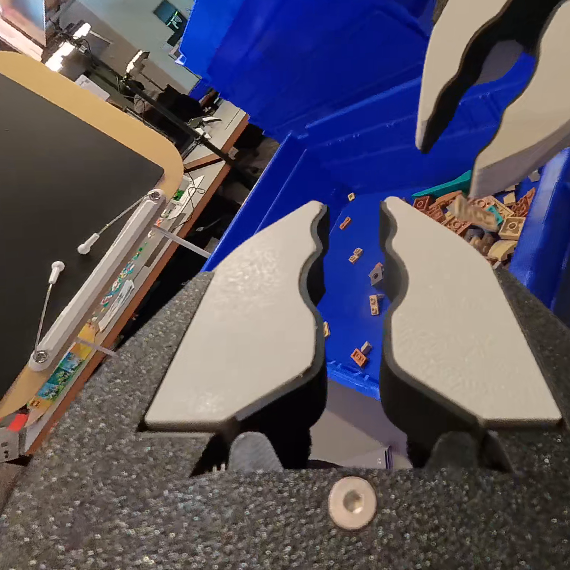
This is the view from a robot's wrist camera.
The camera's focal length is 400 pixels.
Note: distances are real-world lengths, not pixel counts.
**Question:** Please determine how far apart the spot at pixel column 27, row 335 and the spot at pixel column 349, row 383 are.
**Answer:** ~36.7cm

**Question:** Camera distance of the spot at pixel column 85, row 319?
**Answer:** ~47.0cm

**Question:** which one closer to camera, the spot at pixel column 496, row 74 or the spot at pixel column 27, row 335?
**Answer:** the spot at pixel column 496, row 74

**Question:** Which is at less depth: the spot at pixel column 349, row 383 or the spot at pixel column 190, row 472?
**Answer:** the spot at pixel column 190, row 472

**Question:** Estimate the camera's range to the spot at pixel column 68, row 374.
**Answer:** ~163.6cm

